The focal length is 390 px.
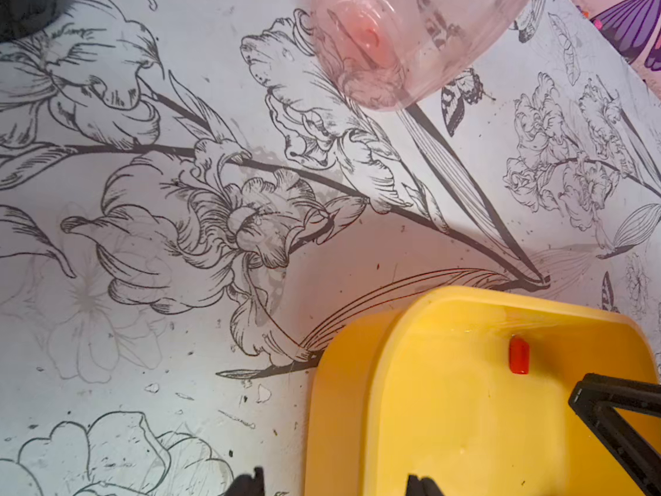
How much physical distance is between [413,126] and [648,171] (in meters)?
0.369

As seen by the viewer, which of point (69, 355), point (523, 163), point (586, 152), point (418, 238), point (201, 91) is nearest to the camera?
point (69, 355)

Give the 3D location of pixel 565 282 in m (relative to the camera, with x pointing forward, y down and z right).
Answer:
(0.326, 0.028, 0.197)

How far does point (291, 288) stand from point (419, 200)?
10.4 centimetres

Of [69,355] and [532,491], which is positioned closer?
[69,355]

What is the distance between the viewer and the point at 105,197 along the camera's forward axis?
158 millimetres

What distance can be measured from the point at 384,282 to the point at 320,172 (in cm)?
6.7

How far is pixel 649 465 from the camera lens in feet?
0.582

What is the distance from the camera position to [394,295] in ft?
0.745

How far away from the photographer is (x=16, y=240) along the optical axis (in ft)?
0.464

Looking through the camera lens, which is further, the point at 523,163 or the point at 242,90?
the point at 523,163

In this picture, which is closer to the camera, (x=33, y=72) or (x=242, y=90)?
(x=33, y=72)

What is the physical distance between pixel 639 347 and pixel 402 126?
18.3 centimetres

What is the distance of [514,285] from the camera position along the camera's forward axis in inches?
11.33

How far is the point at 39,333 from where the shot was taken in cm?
14.0

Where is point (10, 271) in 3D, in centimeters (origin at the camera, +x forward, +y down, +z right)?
(13.9, 0.8, -11.1)

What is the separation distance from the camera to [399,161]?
0.245 metres

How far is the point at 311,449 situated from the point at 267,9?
20.6cm

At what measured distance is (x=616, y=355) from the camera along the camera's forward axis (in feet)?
0.754

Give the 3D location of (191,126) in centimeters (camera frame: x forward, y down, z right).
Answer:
(18.1, -5.0, -6.2)

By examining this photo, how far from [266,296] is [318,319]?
0.030 meters

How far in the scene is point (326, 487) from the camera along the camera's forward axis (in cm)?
15.6

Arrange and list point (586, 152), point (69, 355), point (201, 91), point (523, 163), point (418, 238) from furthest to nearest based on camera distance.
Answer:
point (586, 152) > point (523, 163) > point (418, 238) > point (201, 91) > point (69, 355)
